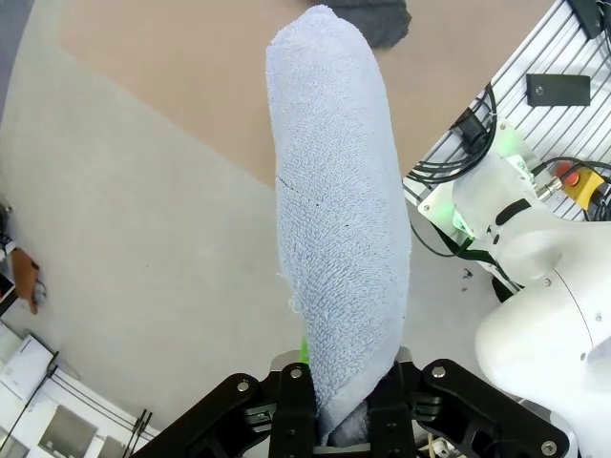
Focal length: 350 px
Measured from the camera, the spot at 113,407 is 268.6 cm away.
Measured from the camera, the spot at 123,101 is 130.2 cm away.
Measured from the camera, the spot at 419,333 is 171.2 cm away.
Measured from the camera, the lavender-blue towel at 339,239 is 11.9 cm away.
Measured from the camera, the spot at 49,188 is 157.6 cm away.
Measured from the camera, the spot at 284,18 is 37.4 cm away.
